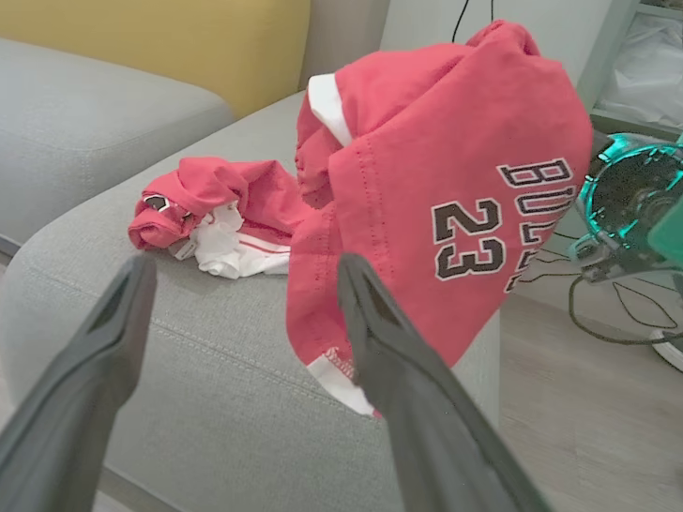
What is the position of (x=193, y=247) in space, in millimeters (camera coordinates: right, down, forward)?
(-154, -9, 465)

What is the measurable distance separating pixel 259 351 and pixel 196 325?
0.066 m

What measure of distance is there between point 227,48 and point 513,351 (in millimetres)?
982

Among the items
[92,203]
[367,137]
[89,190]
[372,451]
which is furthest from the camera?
[89,190]

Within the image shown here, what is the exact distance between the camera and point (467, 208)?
19.5 centimetres

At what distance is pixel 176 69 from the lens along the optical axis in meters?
1.183

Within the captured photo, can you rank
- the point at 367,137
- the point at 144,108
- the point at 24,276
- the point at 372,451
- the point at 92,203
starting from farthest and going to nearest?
the point at 144,108
the point at 92,203
the point at 24,276
the point at 372,451
the point at 367,137

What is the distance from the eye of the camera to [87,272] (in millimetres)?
460

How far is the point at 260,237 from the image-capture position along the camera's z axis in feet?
1.586

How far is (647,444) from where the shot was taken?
3.069ft

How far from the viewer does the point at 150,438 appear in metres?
0.463

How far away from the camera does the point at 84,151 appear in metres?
0.722

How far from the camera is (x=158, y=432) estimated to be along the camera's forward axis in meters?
0.455

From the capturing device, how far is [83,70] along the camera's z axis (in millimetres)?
990

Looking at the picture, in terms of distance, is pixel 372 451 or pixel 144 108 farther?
pixel 144 108

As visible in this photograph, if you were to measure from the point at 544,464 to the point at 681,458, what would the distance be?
0.278 metres

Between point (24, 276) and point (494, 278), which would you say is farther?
point (24, 276)

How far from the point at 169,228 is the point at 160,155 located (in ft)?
1.699

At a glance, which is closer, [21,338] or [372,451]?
[372,451]

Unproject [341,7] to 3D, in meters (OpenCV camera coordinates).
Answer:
(0.005, -0.722, 1.289)

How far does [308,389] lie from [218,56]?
39.52 inches

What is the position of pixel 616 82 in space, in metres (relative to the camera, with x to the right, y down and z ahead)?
(0.695, -0.445, 1.246)

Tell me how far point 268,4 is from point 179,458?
1.041 m
